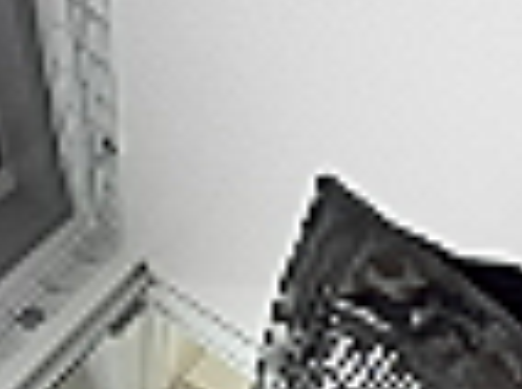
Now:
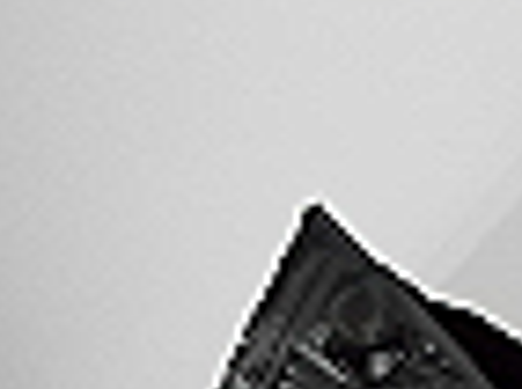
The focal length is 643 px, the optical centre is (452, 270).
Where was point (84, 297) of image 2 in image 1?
[315, 53]
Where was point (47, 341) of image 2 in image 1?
[281, 103]
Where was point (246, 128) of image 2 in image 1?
out of view
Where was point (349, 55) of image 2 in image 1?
out of view
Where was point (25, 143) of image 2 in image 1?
out of view
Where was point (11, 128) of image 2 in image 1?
out of view
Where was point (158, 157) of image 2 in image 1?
out of view
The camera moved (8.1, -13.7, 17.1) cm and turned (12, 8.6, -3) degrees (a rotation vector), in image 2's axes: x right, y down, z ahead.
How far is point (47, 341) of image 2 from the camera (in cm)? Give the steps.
Same point in image 1: (281, 103)
Lens distortion: small
Corrected for the turn = (281, 103) rotated by (-12, -8.6, 3) degrees = (186, 225)
Parallax in x = 186 - 47 = 139 px
Pixels from centre = 186 - 452 = -266 px
Depth = (focal length * move right - pixels from centre * move ahead) / parallax = (643 * 8.1 - (-266) * 17.1) / 139 = (5208.3 - (-4548.6)) / 139 = 9756.9 / 139 = 70.2 cm
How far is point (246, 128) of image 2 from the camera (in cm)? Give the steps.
Same point in image 1: out of view, so can't triangulate
Estimated depth: about 43.6 cm
